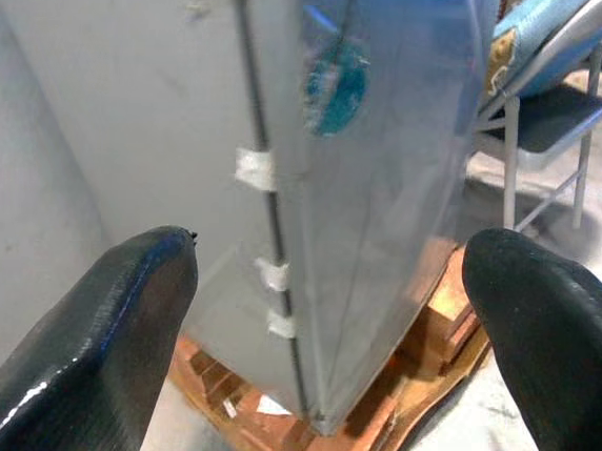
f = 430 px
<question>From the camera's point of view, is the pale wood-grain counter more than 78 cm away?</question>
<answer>I can't find the pale wood-grain counter in this picture.</answer>
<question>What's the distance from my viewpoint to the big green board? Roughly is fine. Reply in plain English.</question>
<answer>I can't tell, because I don't see any big green board.</answer>
<question>Could you estimate how far the spot at pixel [550, 123] is from the camera? Roughly is fine. Reply in plain English.</question>
<answer>Along the camera's viewing axis, the spot at pixel [550, 123] is 91 cm out.</answer>
<question>Find a round blue sticker. Give the pixel, then the depth in cm.</question>
<answer>[334, 75], 32 cm</answer>
<question>From the viewpoint of this shot, is the spot at pixel [5, 154] under 30 cm away?</question>
<answer>no</answer>
